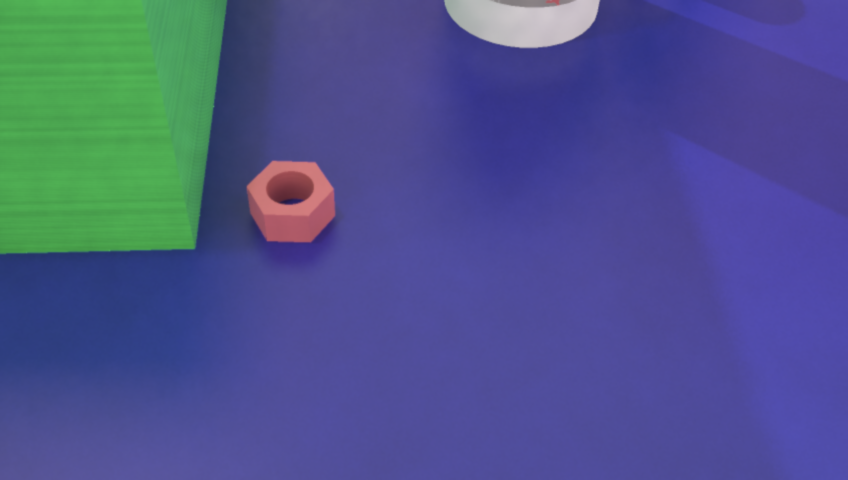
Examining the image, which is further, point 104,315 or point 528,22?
point 528,22

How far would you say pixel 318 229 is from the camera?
0.839 feet

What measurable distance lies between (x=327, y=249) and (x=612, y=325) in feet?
0.242

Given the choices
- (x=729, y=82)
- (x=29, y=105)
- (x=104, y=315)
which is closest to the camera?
(x=29, y=105)

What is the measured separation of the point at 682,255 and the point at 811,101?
3.16 inches

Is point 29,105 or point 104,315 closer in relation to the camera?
point 29,105

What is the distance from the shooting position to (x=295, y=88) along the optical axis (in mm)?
296

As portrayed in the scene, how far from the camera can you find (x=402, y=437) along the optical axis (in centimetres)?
21.8

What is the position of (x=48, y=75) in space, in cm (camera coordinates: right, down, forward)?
(-7.9, -3.5, 20.9)

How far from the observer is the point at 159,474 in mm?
210

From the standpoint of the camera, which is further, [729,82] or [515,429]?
[729,82]

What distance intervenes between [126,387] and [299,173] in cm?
7.0

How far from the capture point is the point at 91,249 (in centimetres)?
25.0

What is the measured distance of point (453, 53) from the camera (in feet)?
1.015

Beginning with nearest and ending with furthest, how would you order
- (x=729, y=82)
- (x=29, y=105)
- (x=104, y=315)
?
(x=29, y=105) < (x=104, y=315) < (x=729, y=82)

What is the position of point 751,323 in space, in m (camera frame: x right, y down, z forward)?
(0.080, 0.020, 0.241)

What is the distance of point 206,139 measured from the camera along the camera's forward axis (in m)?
0.275

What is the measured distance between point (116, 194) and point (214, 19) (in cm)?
8.2

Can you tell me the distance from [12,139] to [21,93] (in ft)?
0.047

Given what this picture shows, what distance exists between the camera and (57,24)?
200 millimetres

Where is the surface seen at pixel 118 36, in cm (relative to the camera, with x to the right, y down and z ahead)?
(-6.3, -4.2, 20.3)

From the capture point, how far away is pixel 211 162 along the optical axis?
10.77 inches

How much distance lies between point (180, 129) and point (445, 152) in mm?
77
